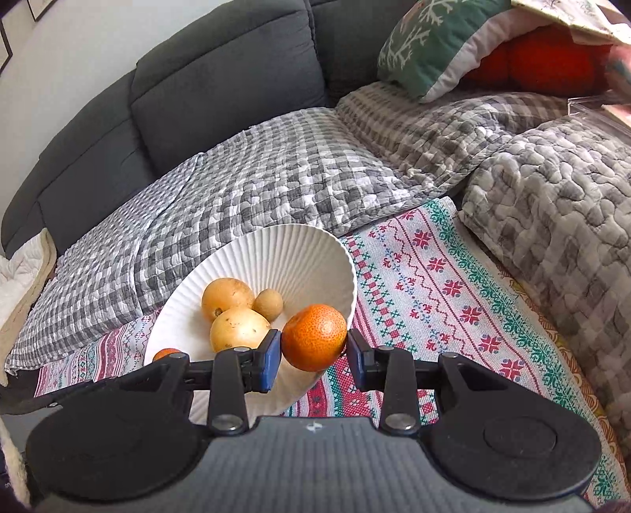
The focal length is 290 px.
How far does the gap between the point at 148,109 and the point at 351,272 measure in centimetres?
82.7

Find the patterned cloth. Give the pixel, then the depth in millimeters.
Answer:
(434, 283), 218 millimeters

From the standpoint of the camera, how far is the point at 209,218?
34.5 cm

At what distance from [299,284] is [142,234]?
28.7 cm

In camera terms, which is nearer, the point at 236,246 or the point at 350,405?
the point at 350,405

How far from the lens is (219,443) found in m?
0.049

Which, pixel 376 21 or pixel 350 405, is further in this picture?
pixel 376 21

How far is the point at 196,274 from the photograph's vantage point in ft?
1.002

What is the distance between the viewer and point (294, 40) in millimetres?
565

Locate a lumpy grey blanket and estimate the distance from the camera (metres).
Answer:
(553, 221), 0.155 metres

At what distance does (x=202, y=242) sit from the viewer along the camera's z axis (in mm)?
334

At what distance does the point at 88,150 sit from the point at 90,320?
28.60 inches

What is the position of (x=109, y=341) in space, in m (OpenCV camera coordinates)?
(-0.286, 0.104, 0.330)

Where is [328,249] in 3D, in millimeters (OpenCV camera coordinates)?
(12, -15, 242)

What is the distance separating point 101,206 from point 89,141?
0.786 feet

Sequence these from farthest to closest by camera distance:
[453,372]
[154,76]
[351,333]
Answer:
[154,76] > [351,333] > [453,372]

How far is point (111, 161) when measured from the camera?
72.7 centimetres

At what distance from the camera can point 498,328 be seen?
0.556 ft

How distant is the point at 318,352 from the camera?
0.128m
